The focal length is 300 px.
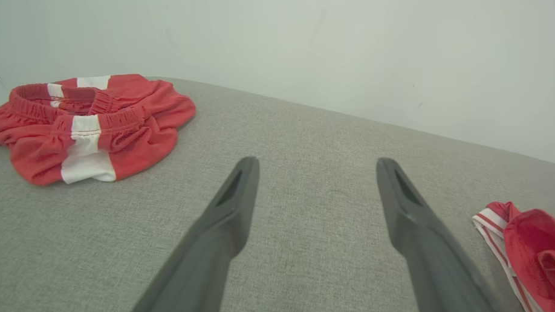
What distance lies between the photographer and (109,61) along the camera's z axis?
2.302 feet

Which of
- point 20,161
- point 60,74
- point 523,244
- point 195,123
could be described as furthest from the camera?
point 60,74

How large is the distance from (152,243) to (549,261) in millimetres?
309

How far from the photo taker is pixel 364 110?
66.6cm

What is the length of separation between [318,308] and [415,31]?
1.909 feet

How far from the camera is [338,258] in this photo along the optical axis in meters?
0.228

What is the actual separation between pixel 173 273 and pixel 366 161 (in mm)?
307

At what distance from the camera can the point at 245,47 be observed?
641 millimetres

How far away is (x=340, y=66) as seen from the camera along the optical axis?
0.629 meters

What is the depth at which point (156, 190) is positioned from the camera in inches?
10.56

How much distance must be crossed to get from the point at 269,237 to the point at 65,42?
73.5cm

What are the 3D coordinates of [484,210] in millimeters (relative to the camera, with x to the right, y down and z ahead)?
(209, 55, 272)

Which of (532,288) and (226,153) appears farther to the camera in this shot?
(226,153)

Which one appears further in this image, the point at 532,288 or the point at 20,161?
the point at 20,161

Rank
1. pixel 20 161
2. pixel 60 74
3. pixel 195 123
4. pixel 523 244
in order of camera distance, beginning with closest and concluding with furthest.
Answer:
1. pixel 523 244
2. pixel 20 161
3. pixel 195 123
4. pixel 60 74

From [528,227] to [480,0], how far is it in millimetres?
512

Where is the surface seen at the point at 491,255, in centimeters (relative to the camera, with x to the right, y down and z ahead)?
(19.7, 9.2, 24.7)

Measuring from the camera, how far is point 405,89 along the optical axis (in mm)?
631

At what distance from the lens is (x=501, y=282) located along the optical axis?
0.223 meters

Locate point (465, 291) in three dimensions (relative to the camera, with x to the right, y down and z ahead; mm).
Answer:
(40, 29, 57)

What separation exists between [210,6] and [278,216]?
0.527 m

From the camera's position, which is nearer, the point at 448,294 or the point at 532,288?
the point at 448,294

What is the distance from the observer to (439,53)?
23.04 inches
